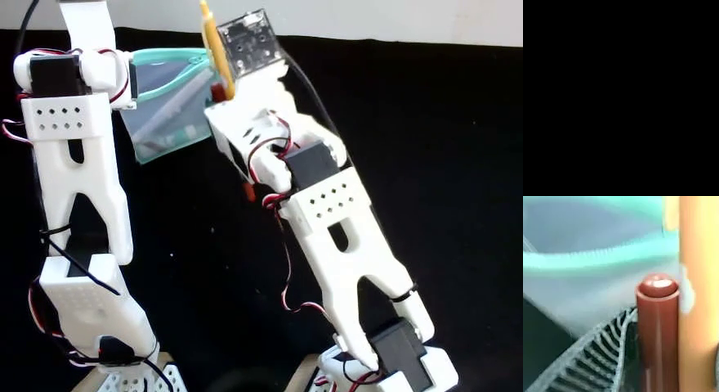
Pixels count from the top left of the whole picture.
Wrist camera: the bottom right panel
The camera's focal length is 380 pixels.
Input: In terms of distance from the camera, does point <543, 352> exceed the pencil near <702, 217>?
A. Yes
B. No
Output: A
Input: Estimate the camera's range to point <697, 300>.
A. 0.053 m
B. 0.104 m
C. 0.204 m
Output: B
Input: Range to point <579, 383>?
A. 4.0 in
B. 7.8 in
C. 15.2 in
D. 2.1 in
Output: A
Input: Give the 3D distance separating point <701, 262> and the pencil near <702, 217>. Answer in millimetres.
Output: 12 mm
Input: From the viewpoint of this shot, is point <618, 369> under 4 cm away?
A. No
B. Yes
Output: A
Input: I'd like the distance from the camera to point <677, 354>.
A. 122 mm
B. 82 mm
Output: A
